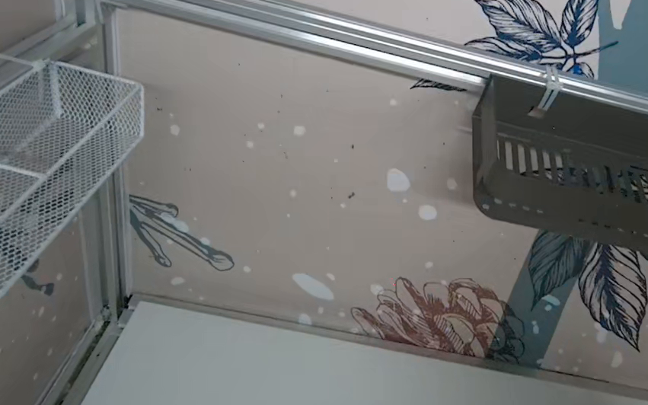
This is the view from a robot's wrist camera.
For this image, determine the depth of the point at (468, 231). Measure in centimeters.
Maybe 66.9 cm.
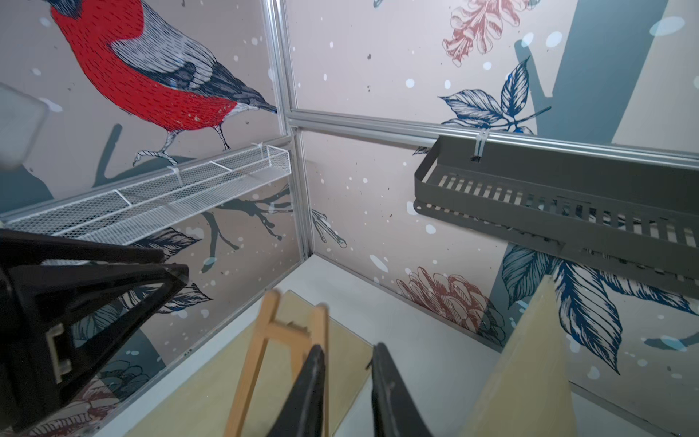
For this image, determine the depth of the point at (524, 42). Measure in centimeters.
Maybe 35.7 cm.
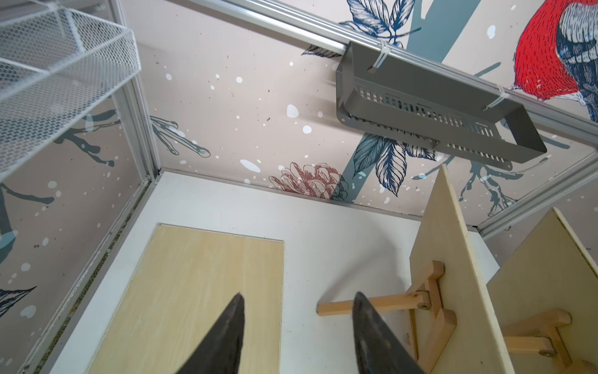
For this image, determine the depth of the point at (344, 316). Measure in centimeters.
Maybe 47.5 cm.
